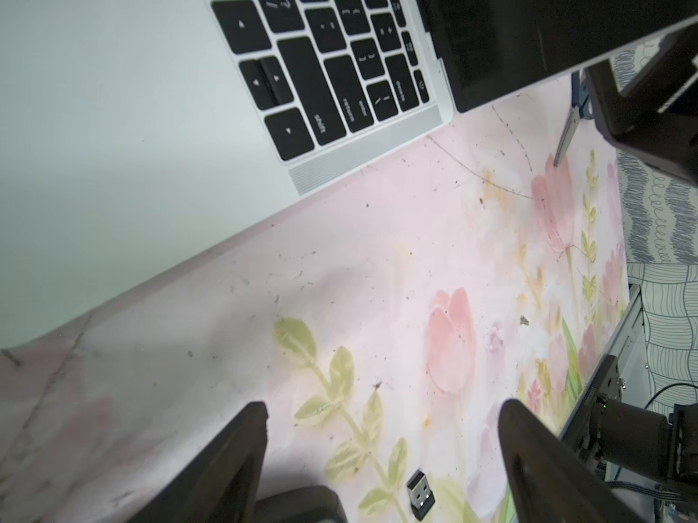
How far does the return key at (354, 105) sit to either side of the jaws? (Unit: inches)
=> That's 0.5 in left.
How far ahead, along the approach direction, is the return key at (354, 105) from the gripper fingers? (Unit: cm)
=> The return key at (354, 105) is 10.0 cm ahead.
